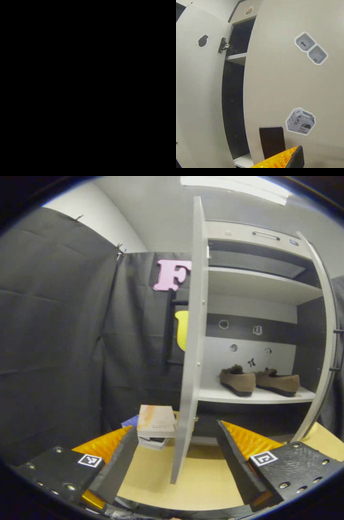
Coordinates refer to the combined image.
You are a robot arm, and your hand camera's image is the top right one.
What's the camera depth reading for the surface at [340, 160] in centimeters? Digits only.
20.1
Depth reading at the surface at [324, 123] in centimeters? Digits only.
22.0
From this vantage point, how far off is the surface at [237, 42] in centimeters? Digits only.
54.1
How far does the camera sit from the surface at [326, 148] in centimeters? Digits only.
21.5
